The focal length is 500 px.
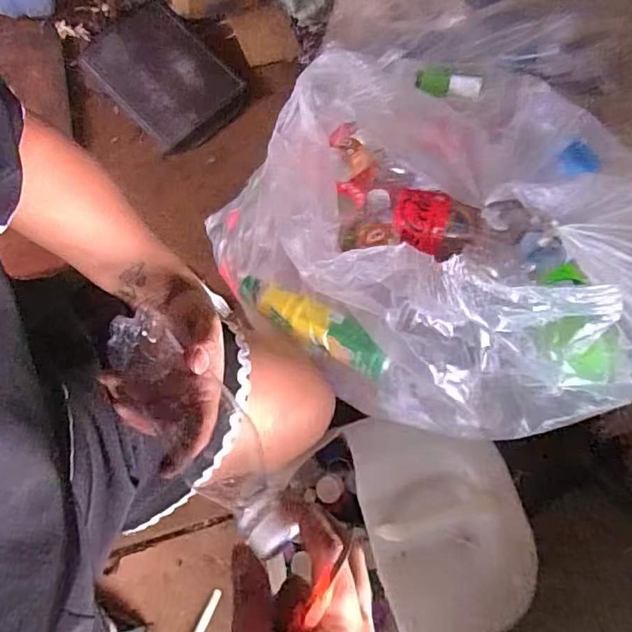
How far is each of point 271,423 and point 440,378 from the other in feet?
0.547

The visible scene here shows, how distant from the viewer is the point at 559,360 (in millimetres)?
454

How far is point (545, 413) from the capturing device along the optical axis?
0.554 m

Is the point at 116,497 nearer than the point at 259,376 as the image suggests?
Yes

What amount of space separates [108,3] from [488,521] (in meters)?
1.319

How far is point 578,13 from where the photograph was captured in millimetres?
907

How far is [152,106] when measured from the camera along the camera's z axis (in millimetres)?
1080

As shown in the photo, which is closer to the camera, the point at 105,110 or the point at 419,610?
the point at 419,610

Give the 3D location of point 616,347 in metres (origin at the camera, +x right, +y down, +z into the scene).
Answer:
(0.253, 0.018, 0.485)

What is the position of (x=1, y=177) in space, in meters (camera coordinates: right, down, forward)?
(-0.200, -0.088, 0.285)

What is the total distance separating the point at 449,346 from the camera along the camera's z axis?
1.712ft

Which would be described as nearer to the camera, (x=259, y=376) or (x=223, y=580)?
(x=259, y=376)

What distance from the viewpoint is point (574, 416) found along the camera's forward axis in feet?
1.801

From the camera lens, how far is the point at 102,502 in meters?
0.400

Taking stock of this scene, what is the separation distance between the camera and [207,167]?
1.072m

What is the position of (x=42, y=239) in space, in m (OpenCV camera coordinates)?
(-0.209, -0.059, 0.354)

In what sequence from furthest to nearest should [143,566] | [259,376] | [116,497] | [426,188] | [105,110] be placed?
[105,110], [143,566], [426,188], [259,376], [116,497]

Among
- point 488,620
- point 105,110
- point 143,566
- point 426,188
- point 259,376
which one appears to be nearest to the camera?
point 259,376

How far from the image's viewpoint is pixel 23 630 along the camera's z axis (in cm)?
25.6

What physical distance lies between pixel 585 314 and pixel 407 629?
38.9cm

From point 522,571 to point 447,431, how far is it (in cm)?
17.0

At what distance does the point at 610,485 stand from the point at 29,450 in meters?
1.011

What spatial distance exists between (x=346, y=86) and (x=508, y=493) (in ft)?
1.628
